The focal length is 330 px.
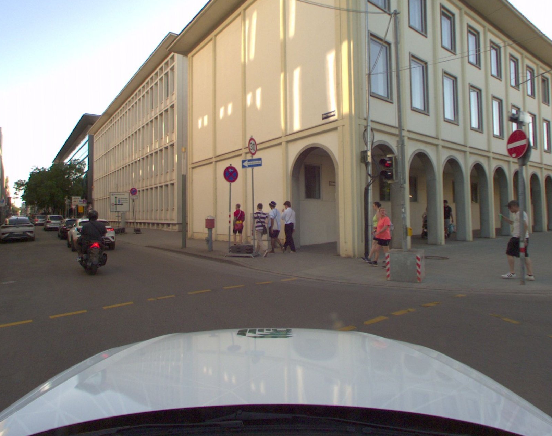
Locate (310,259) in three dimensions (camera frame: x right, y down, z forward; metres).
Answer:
(1.02, 1.24, 10.43)

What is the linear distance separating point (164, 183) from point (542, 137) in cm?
2742

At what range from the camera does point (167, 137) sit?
28.1 metres

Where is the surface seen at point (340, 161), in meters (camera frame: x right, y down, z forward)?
(2.02, -1.80, 10.69)

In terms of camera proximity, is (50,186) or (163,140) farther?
(50,186)

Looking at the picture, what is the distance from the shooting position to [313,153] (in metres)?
14.1

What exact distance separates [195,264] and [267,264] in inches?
90.3

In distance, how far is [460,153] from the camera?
15229mm

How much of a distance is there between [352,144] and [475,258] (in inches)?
190

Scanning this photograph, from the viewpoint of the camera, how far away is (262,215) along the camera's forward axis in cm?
1144

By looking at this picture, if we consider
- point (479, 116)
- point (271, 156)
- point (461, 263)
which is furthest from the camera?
point (479, 116)

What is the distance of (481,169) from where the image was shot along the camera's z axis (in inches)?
669

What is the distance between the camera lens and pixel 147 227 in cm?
3222

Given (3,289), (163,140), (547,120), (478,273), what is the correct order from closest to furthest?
1. (3,289)
2. (478,273)
3. (547,120)
4. (163,140)

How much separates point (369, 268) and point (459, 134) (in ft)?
32.5

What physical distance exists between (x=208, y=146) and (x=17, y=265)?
10.1m

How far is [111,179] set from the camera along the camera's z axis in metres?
43.3

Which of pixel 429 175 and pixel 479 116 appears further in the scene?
pixel 479 116

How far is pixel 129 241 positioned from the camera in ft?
68.0

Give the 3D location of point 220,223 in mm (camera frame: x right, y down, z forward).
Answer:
(-2924, 236, 16940)

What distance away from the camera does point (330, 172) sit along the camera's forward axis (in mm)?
14856

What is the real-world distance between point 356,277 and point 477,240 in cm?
1025

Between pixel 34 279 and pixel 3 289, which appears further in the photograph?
pixel 34 279
